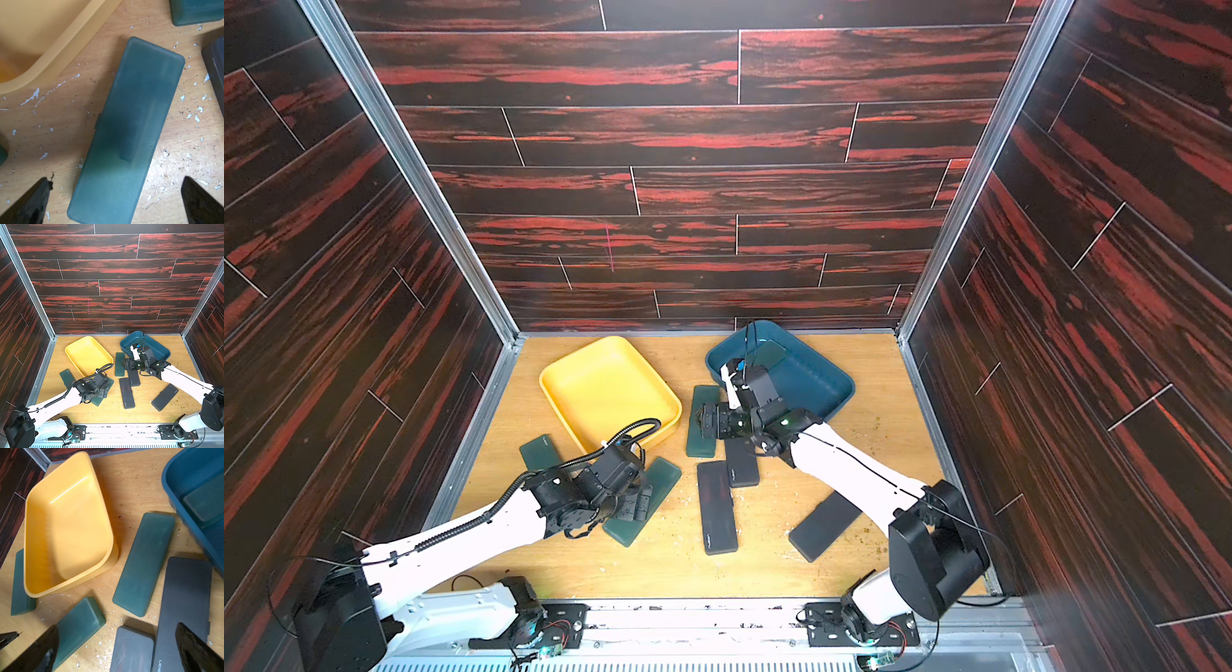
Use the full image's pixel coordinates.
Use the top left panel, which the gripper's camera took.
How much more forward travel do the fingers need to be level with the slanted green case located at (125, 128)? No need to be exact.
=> 7 centimetres or so.
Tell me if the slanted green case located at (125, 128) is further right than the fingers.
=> Yes.
